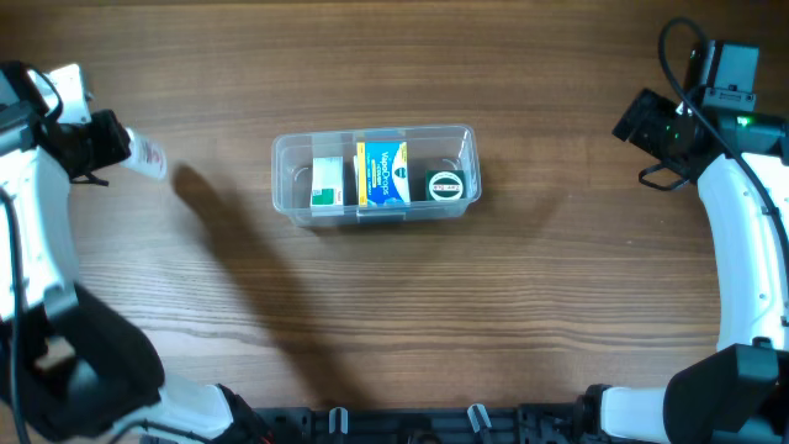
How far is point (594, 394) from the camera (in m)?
0.713
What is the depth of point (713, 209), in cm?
50.9
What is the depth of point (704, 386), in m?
0.438
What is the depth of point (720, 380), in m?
0.418
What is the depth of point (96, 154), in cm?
69.9
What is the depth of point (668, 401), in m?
0.492
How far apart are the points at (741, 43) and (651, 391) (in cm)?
35.7
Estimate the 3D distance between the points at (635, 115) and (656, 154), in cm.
5.8
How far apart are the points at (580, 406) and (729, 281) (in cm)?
31.6
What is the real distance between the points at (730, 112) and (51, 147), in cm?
65.2
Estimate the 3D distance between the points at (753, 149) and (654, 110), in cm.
20.6
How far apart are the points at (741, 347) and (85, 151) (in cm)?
69.5
